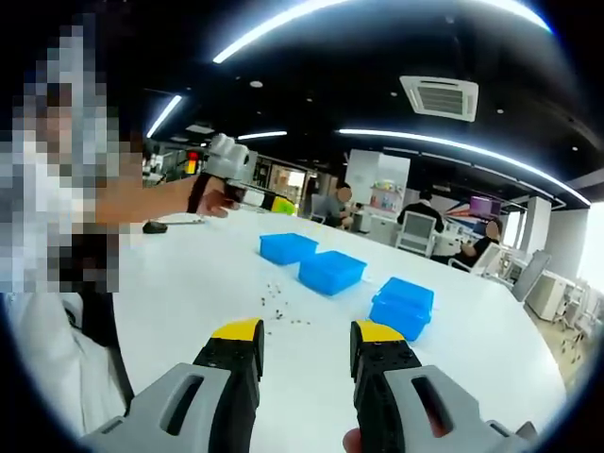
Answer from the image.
the point at (454, 306) camera distance: 39.9 cm
estimated depth of the point at (432, 155): 345.7 cm
the point at (216, 231) camera range: 70.6 cm
farther item, the point at (321, 164) vs the point at (198, 287): the point at (321, 164)
range to the point at (337, 124): 347.9 cm
distance from camera to the point at (210, 303): 29.7 cm
est. distance the point at (210, 303) to the point at (337, 124): 395.9 cm
